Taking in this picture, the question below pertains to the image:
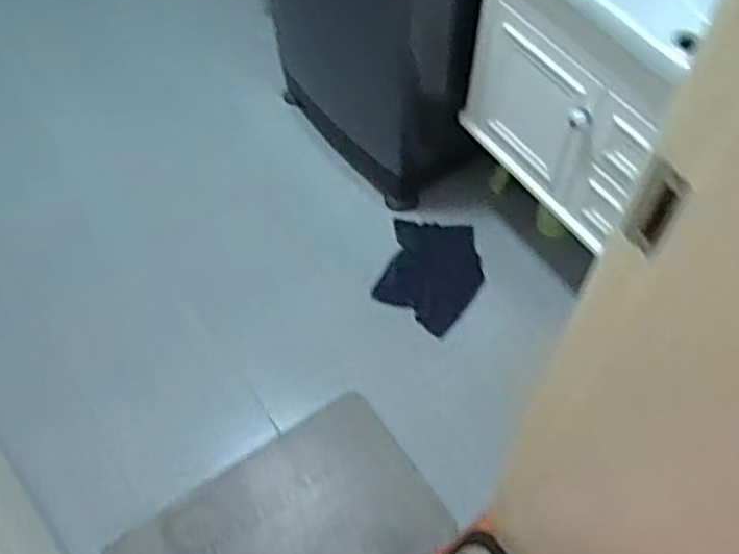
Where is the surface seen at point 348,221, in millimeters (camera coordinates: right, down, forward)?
(-49, -143, 1857)

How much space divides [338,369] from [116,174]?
891 mm

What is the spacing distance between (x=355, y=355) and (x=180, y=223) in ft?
2.056

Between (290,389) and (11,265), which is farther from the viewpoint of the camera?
(11,265)

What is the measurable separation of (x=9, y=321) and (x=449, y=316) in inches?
39.86

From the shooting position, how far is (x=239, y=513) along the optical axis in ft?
4.721

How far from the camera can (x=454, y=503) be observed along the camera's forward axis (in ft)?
4.788

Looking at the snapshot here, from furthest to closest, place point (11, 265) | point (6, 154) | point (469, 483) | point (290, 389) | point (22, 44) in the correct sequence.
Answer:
point (22, 44), point (6, 154), point (11, 265), point (290, 389), point (469, 483)

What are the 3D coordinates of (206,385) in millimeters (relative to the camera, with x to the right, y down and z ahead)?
(-354, 241, 1631)

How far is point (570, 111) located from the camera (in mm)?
1292

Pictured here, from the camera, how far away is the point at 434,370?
1.641 m

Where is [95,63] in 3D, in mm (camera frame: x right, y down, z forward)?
(-851, -672, 2340)

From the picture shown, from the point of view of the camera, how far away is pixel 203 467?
1.559 metres

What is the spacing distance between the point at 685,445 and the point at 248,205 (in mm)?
1233

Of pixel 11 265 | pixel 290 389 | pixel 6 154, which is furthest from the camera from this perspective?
pixel 6 154

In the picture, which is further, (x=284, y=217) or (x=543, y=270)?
(x=284, y=217)

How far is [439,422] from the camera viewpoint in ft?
5.140

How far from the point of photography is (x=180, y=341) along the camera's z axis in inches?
66.91

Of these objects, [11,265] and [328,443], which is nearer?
[328,443]

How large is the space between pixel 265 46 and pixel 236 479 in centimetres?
135.8

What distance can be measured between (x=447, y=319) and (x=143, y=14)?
4.969ft

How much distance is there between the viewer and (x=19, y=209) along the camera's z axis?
197.3 centimetres

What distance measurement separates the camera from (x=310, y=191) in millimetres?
1936
